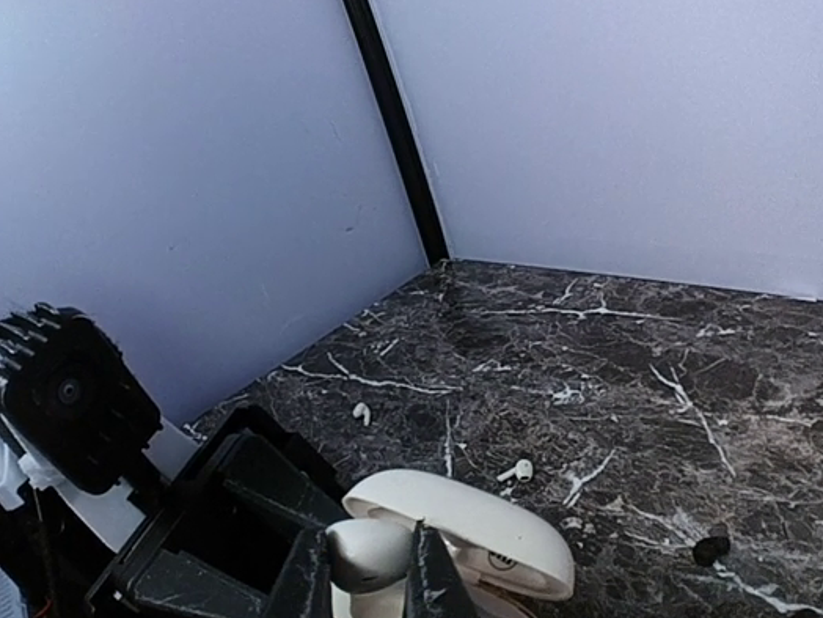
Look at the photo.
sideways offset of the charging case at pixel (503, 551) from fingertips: 27 millimeters right.
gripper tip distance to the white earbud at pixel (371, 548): 12 millimeters.
